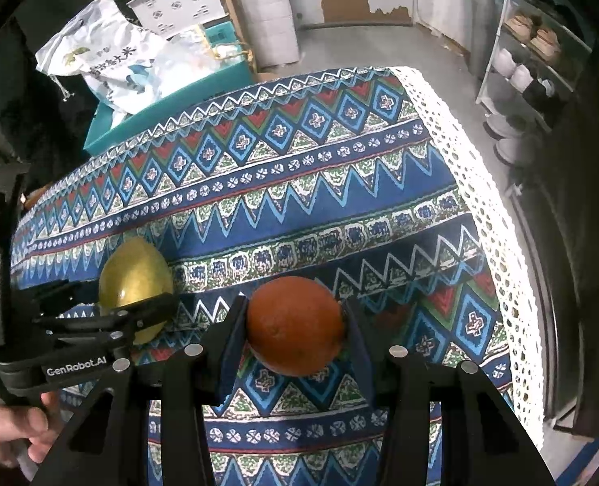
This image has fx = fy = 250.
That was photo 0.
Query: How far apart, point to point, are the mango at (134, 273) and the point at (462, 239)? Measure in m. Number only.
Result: 0.225
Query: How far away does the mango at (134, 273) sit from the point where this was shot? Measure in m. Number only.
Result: 0.142
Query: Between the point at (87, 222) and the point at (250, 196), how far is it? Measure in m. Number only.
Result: 0.226
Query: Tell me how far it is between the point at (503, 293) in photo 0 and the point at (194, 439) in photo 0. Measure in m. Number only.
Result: 0.183
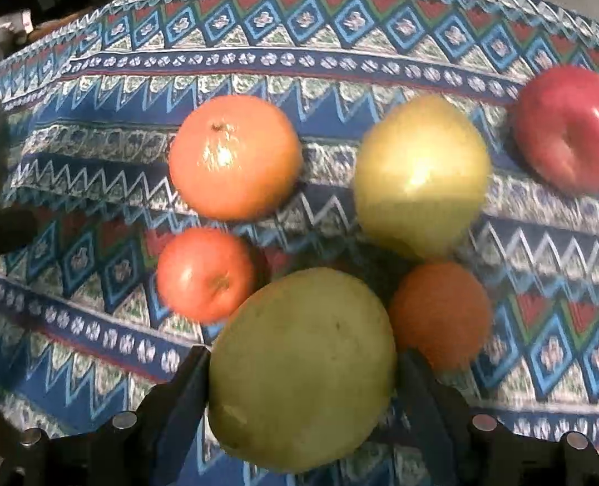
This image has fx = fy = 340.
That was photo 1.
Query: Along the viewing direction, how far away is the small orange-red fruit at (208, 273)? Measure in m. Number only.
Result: 0.141
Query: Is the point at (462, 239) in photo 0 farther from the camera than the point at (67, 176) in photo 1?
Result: No
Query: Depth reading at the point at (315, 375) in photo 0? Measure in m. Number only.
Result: 0.147
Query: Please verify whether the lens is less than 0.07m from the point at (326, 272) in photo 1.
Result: No
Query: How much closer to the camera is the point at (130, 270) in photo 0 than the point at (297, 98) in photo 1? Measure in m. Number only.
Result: 0.066
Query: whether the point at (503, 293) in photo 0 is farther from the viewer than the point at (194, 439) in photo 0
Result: Yes
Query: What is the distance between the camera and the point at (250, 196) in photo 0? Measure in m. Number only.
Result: 0.206
